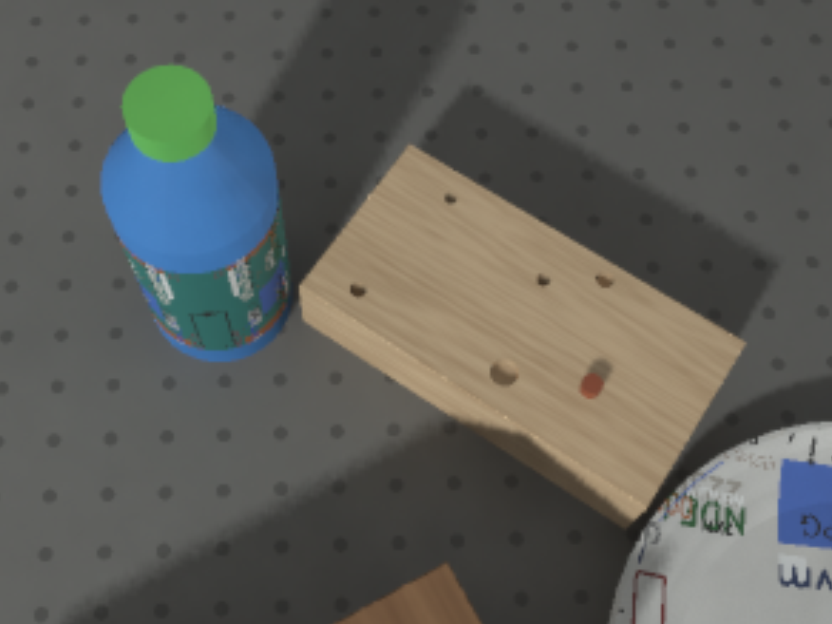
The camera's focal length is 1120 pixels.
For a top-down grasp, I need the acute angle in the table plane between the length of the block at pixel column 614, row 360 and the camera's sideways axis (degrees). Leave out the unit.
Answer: 34
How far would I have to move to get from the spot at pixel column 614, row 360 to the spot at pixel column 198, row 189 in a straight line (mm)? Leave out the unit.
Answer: 190
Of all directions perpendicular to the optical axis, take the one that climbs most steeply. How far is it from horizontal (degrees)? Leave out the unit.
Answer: 23
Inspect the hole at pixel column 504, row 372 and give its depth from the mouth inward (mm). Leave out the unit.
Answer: 5
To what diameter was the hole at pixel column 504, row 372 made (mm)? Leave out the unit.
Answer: 12
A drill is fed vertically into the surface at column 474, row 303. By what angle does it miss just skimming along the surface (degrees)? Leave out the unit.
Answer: 90
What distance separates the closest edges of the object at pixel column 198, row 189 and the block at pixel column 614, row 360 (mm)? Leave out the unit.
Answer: 7
